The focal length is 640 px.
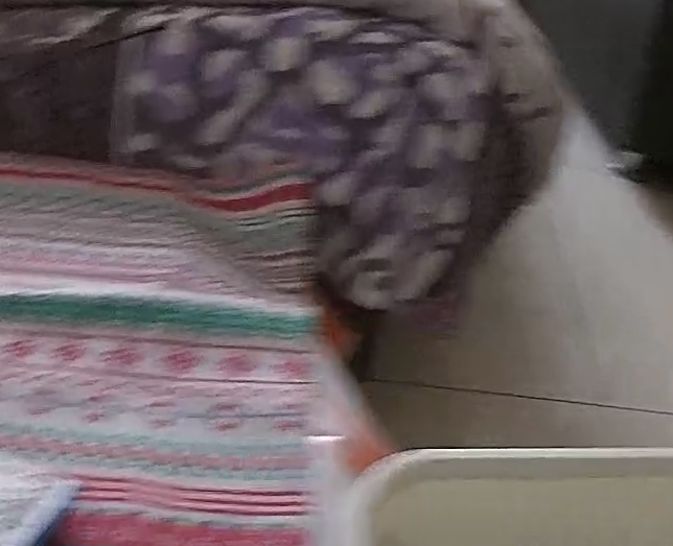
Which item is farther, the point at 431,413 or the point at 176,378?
the point at 431,413

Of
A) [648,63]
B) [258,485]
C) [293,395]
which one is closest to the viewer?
[258,485]

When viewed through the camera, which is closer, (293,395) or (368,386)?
(293,395)

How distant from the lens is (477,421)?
0.643m

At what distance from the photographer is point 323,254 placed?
18.46 inches

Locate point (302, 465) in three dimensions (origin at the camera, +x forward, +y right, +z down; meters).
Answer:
(0.266, -0.014, 0.082)

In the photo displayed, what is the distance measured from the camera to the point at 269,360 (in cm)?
31.1

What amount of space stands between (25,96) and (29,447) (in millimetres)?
312

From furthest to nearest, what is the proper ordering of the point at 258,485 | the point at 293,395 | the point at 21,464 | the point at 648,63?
the point at 648,63 > the point at 293,395 > the point at 258,485 > the point at 21,464

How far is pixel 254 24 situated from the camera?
0.465m

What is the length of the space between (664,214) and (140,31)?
3.124 ft

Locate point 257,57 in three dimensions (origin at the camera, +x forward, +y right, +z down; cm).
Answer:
(45.7, -5.4, -16.1)

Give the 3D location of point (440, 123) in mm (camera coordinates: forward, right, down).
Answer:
(468, 78, -112)

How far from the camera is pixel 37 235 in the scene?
37.8 cm

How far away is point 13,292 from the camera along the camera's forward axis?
323 millimetres

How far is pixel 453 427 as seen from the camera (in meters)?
0.631

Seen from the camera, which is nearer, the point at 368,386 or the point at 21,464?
the point at 21,464

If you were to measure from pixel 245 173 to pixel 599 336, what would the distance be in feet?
1.721

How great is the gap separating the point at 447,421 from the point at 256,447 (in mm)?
403

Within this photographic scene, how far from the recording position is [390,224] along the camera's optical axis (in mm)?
448

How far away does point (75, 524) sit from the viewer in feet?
0.752

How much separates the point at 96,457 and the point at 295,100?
0.966 ft

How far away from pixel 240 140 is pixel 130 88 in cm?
9.5
